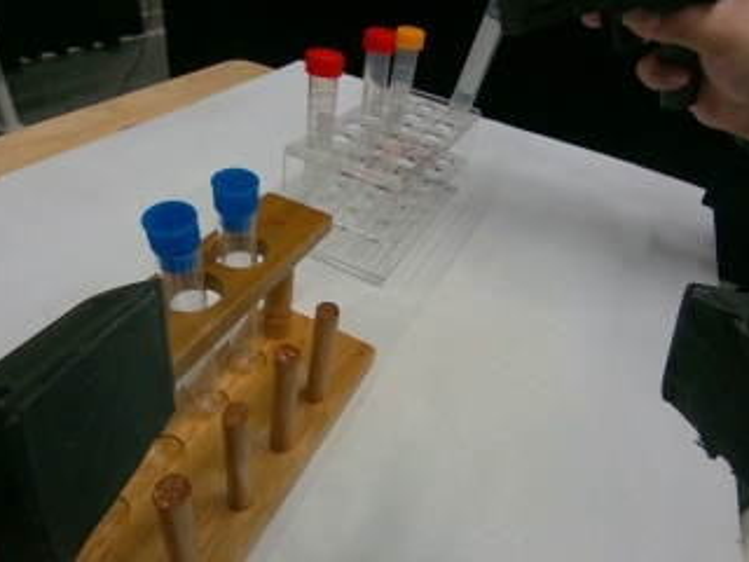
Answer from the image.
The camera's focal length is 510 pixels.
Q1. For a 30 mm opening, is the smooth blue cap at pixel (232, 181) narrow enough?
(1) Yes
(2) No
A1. (1) Yes

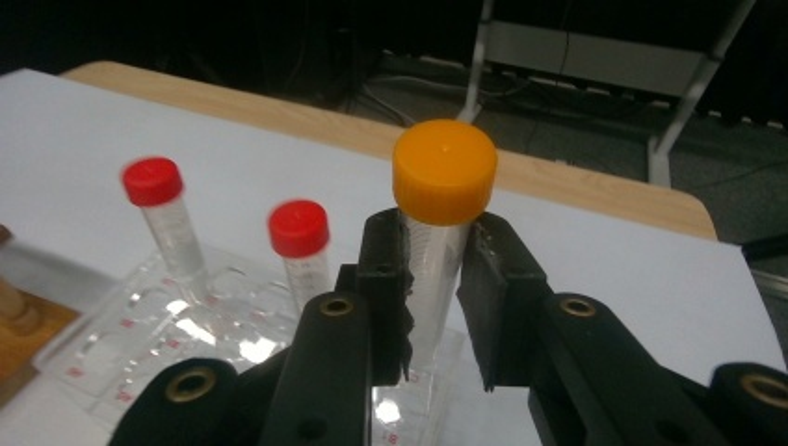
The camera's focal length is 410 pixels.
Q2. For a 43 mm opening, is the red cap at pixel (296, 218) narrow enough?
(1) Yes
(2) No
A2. (1) Yes

